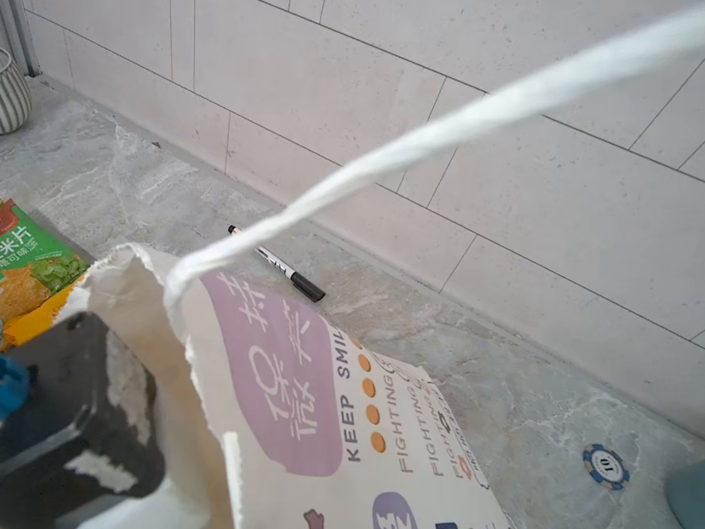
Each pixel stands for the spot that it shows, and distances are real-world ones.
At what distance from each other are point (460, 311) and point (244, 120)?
347 mm

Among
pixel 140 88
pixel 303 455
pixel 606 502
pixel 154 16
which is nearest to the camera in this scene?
pixel 303 455

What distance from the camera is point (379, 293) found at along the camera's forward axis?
20.11 inches

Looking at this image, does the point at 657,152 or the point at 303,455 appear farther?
the point at 657,152

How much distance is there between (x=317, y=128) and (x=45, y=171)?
0.351 metres

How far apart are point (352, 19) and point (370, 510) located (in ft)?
1.413

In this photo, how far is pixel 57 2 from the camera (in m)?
0.575

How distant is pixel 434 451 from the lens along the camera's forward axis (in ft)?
0.654

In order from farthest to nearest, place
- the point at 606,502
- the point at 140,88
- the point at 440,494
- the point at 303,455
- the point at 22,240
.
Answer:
the point at 140,88, the point at 606,502, the point at 22,240, the point at 440,494, the point at 303,455

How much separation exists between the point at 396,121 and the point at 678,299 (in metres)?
0.305

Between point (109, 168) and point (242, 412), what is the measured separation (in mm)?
538

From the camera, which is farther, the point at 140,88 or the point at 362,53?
the point at 140,88

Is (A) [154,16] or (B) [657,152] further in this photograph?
(A) [154,16]

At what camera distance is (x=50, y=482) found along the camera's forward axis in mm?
60

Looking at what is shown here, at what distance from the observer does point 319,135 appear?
1.727ft

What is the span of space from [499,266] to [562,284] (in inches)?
2.36

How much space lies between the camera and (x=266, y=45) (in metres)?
0.496

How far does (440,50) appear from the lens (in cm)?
43.9

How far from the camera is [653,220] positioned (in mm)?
446

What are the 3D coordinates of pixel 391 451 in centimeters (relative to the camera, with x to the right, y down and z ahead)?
(1.5, 6.9, 16.8)

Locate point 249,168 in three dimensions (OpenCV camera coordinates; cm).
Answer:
(-14.6, -12.3, 58.9)

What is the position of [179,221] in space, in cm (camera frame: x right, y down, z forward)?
(-21.3, -5.0, 49.8)

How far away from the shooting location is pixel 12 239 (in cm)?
38.0
